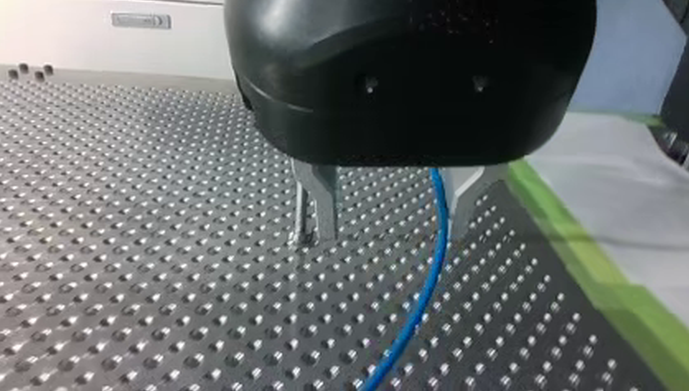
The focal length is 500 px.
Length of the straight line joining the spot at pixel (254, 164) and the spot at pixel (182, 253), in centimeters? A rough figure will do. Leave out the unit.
15
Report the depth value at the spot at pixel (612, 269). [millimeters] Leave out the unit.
375
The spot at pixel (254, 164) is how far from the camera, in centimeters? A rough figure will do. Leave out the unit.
48
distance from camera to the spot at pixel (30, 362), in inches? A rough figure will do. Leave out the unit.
10
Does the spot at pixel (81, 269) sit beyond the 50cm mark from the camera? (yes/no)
No.
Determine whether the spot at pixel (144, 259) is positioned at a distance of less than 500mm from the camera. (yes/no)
Yes.
